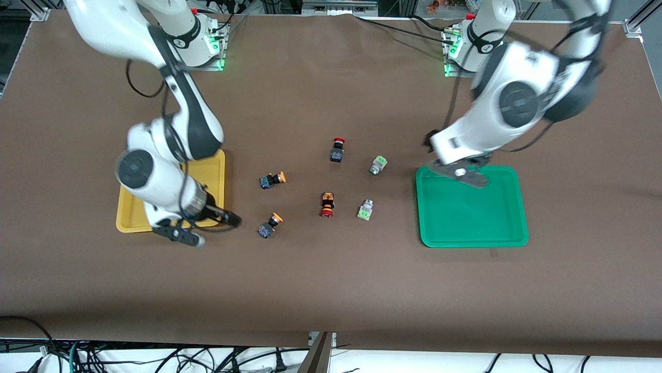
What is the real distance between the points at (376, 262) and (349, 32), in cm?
86.0
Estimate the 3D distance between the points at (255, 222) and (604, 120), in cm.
125.3
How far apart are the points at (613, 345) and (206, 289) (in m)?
1.183
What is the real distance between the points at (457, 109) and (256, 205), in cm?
77.4
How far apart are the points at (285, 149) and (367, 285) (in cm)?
51.6
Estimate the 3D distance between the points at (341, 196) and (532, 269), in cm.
62.2
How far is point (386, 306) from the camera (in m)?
0.989
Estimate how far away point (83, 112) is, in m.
1.197
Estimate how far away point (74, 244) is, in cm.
104.6
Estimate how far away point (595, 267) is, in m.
1.027
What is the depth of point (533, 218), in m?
1.068
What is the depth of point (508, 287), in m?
1.005
